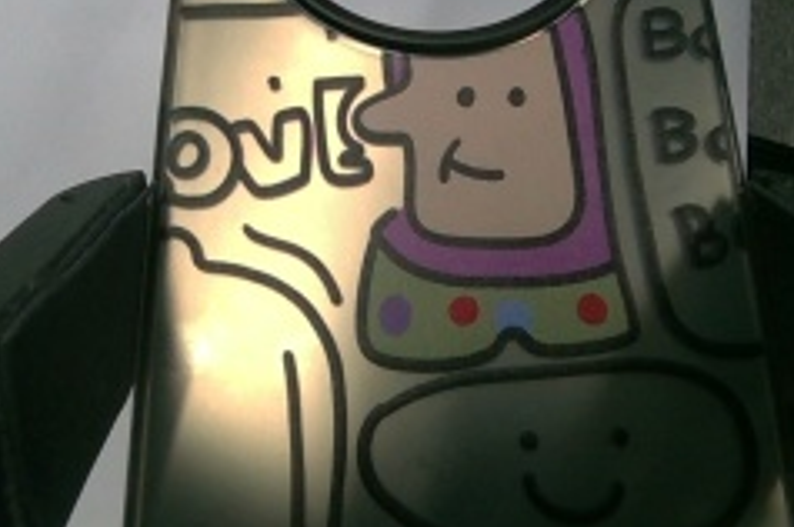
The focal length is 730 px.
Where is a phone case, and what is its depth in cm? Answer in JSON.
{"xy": [452, 385], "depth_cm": 7.9}
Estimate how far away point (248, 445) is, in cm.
7.8
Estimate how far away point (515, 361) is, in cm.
8.0
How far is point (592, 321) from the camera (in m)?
0.08
